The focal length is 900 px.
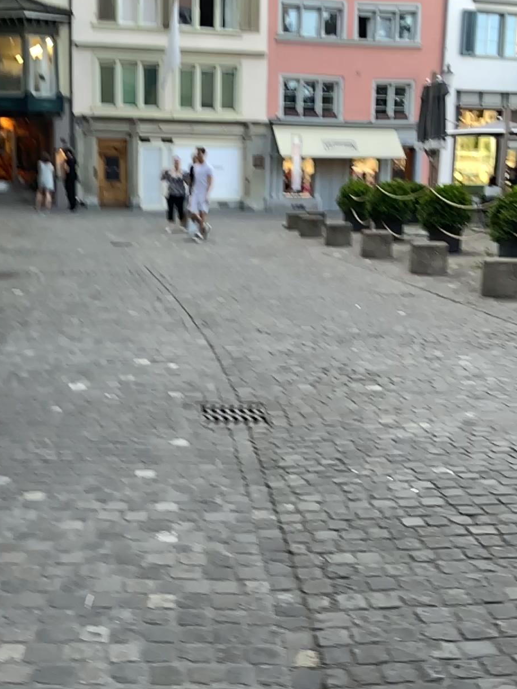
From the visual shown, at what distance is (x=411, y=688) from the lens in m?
2.36

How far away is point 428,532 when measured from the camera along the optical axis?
3.38 meters

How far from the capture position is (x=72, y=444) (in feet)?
14.2

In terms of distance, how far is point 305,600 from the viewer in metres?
2.85

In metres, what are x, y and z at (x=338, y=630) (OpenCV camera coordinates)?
(0.24, 0.85, 2.67)

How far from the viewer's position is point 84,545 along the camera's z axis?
10.5ft

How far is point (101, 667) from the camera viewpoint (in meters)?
2.39

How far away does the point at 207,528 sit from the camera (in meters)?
3.41

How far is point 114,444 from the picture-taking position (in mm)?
4375

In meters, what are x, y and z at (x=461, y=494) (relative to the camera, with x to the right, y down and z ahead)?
(0.85, 0.63, 3.79)

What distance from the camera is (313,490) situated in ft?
12.6
